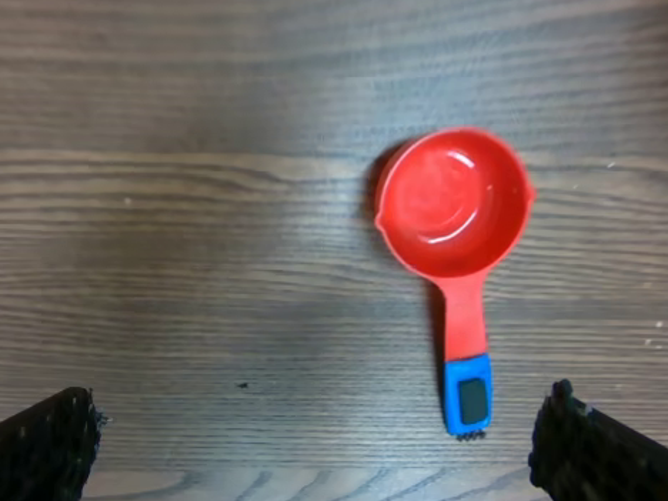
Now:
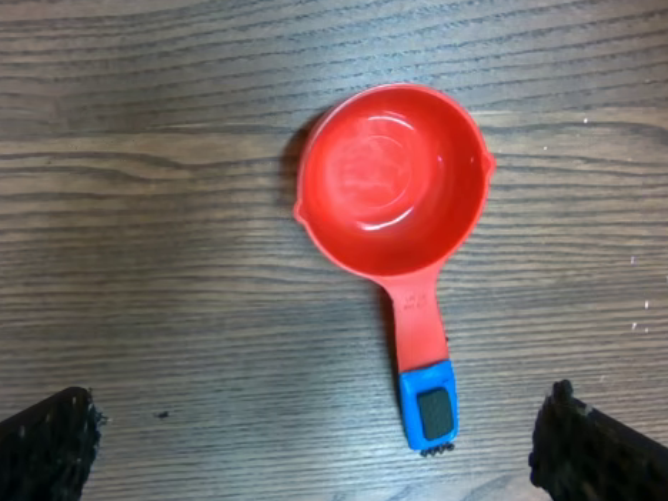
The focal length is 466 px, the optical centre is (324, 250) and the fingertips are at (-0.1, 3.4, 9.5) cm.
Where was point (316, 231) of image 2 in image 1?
[390, 238]
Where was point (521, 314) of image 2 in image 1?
[549, 324]
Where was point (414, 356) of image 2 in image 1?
[459, 348]
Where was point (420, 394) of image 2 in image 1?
[461, 382]
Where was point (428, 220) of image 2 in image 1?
[477, 237]
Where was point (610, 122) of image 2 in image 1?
[631, 167]
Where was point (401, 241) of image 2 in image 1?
[454, 252]
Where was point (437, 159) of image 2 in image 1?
[487, 188]
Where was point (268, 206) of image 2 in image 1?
[346, 218]
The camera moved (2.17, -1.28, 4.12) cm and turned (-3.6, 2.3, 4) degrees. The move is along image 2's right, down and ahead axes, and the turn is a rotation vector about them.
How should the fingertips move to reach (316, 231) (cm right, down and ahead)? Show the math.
In image 1: (390, 238)
Lens distortion: small
Corrected for the turn = (390, 238) rotated by (3.6, -2.3, -4) degrees = (369, 205)
Parallax in x = 369 - 316 = 53 px
Pixels from centre = 369 - 324 = 45 px
Depth = (focal length × move right - pixels from centre × move ahead) / parallax = (466 × 2.17 - 45 × 4.12) / 53 = (1011.22 - 185.4) / 53 = 825.82 / 53 = 15.6 cm
Right of the camera = (x - centre x) × depth / focal length = (316 - 324) × 15.6 / 466 = -0.3 cm
Down from the camera = (y - centre y) × depth / focal length = (231 - 250) × 15.6 / 466 = -0.6 cm
Offset = (right, down, depth) - fingertips = (-0.3, -0.6, 15.6) - (-0.1, 3.4, 9.5) = (-0.2, -4.0, 6.1) cm
Would closing now pinch that exact spot? no
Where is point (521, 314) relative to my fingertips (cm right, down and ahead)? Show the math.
In image 1: (549, 324)
Lens distortion: small
Corrected for the turn = (549, 324) rotated by (3.6, -2.3, -4) degrees = (528, 278)
Parallax in y = 278 - 314 = -36 px
Pixels from centre = 278 - 250 = 28 px
Depth = (focal length × move down - pixels from centre × move ahead) / parallax = (466 × (-1.28) - 28 × 4.12) / (-36) = (-596.48 - 115.36) / (-36) = -711.84 / (-36) = 19.8 cm
Right of the camera = (x - centre x) × depth / focal length = (521 - 324) × 19.8 / 466 = 8.4 cm
Down from the camera = (y - centre y) × depth / focal length = (314 - 250) × 19.8 / 466 = 2.7 cm
Offset = (right, down, depth) - fingertips = (8.4, 2.7, 19.8) - (-0.1, 3.4, 9.5) = (8.5, -0.7, 10.3) cm
Would closing now pinch that exact spot? no
